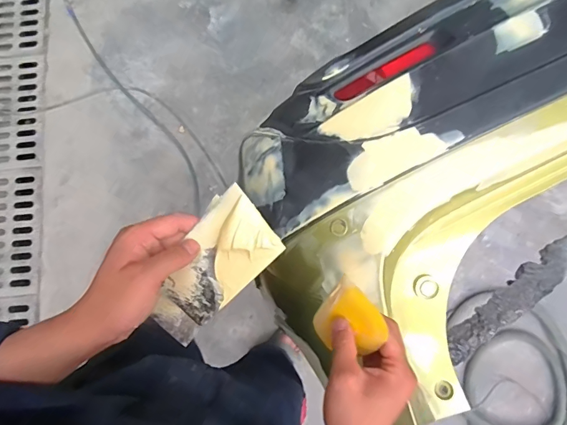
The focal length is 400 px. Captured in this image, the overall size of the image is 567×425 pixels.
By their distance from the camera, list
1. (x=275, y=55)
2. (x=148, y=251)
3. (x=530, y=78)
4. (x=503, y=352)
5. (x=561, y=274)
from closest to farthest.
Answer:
1. (x=148, y=251)
2. (x=530, y=78)
3. (x=561, y=274)
4. (x=503, y=352)
5. (x=275, y=55)

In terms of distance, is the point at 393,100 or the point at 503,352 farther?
the point at 503,352

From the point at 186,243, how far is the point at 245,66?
145.3 centimetres

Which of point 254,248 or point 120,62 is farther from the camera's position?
point 120,62

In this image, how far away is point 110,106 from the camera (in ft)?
5.552

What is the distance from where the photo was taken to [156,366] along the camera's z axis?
20.12 inches

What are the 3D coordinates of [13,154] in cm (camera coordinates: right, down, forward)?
(-109.5, -23.4, 164.9)

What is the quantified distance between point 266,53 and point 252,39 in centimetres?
9.5

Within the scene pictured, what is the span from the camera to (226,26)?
1745 millimetres

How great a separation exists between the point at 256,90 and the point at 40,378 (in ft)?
4.896

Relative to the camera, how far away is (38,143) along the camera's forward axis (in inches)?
65.64

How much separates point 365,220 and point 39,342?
1.329 feet

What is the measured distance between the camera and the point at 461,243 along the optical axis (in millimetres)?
597

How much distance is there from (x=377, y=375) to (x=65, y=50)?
6.272 ft

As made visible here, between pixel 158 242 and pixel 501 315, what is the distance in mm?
539

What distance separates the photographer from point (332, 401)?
0.357 meters

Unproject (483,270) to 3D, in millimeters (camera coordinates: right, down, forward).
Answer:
(776, 224, 1515)

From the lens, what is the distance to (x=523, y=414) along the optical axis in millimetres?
1406

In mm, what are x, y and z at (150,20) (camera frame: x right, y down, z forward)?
(-572, -830, 1733)

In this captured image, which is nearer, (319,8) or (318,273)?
(318,273)

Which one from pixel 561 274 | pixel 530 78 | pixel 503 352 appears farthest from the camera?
pixel 503 352

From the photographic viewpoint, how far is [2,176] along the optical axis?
1635mm

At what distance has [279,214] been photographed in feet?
2.067
